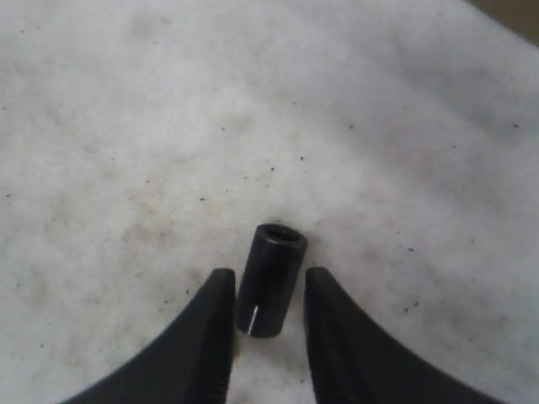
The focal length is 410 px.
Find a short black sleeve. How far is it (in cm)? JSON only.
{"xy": [272, 278], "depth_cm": 13.2}
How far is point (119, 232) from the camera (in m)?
0.147
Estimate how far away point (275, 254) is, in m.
0.130
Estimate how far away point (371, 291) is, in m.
0.147
